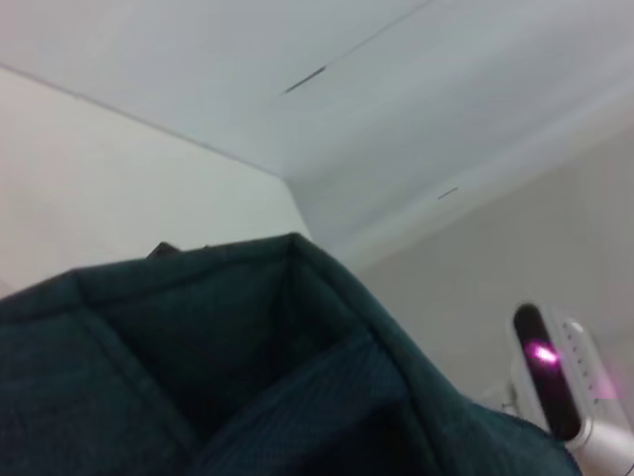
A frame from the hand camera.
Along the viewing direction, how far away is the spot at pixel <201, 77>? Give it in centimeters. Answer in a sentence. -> The spot at pixel <201, 77> is at a depth of 64.8cm.
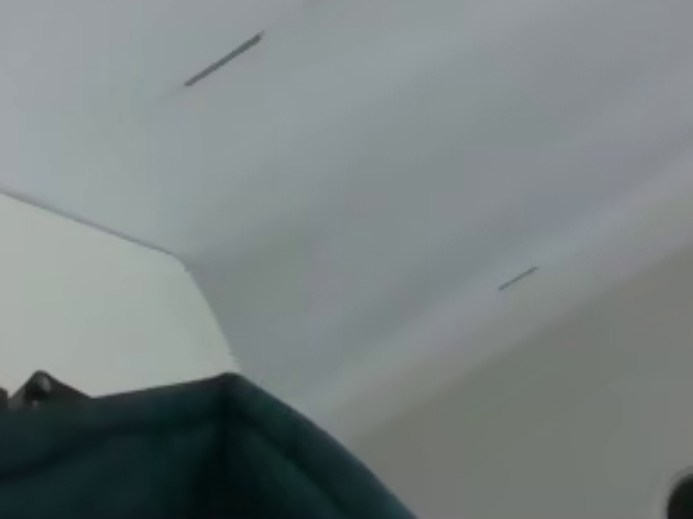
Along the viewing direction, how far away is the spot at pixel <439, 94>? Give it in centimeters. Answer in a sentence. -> The spot at pixel <439, 94> is at a depth of 91.8cm.
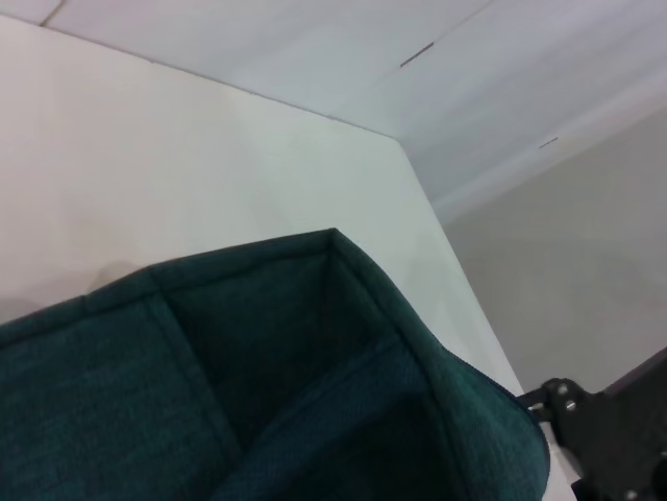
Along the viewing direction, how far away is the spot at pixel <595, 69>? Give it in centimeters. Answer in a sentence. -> The spot at pixel <595, 69> is at a depth of 101.0cm.
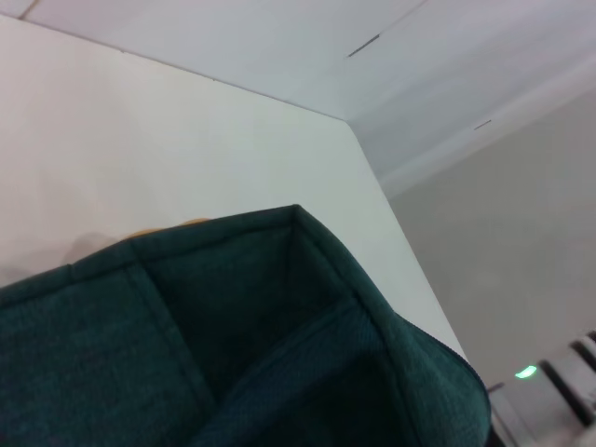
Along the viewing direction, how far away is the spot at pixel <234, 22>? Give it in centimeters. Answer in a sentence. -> The spot at pixel <234, 22> is at a depth of 53.4cm.
